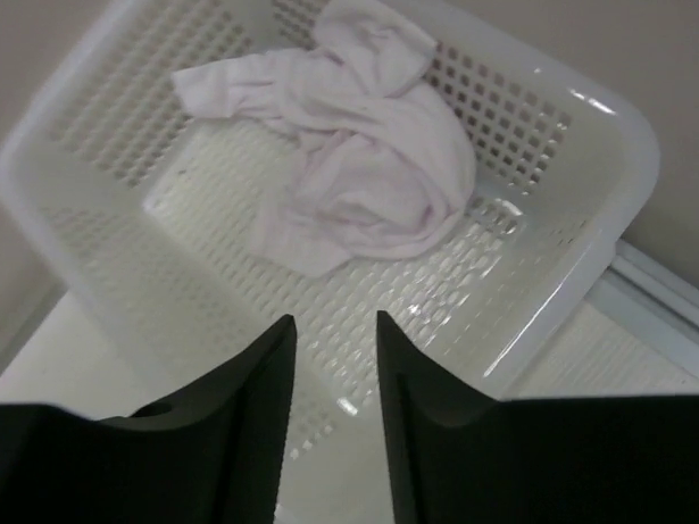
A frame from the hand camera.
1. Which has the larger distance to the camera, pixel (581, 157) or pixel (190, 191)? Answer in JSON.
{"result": "pixel (190, 191)"}
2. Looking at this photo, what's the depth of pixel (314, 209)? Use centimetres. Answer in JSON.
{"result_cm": 34.7}
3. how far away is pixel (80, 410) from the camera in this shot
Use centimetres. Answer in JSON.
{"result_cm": 37.8}
